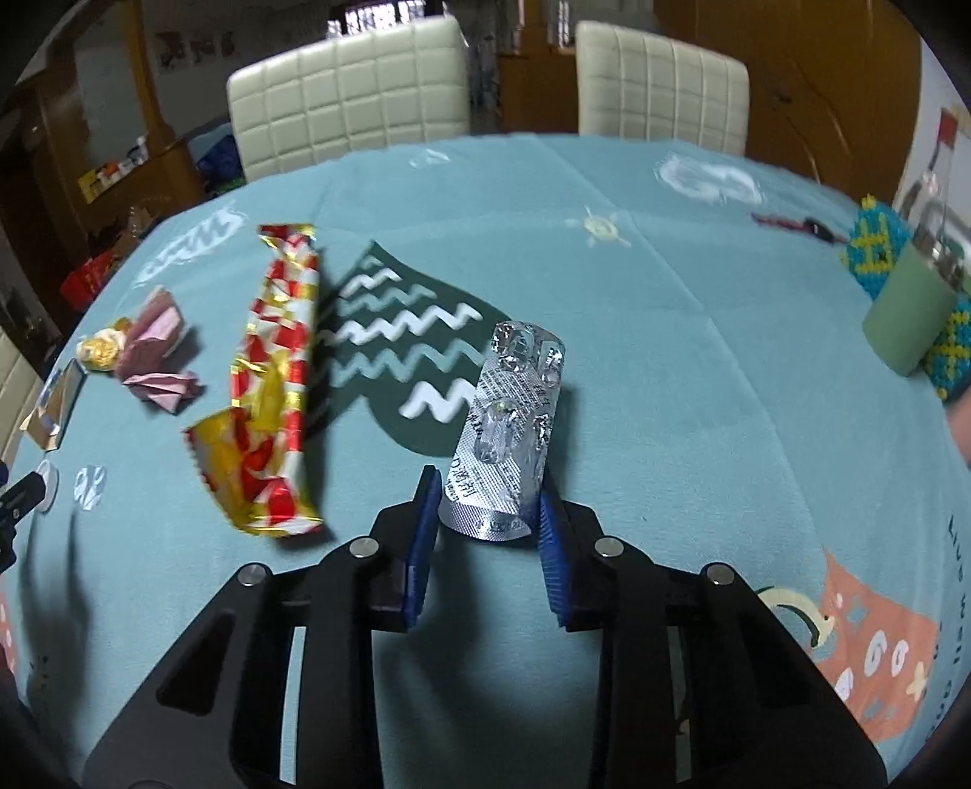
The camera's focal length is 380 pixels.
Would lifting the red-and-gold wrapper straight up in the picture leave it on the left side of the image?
yes
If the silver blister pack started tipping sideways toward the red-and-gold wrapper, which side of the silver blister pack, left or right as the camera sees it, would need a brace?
left
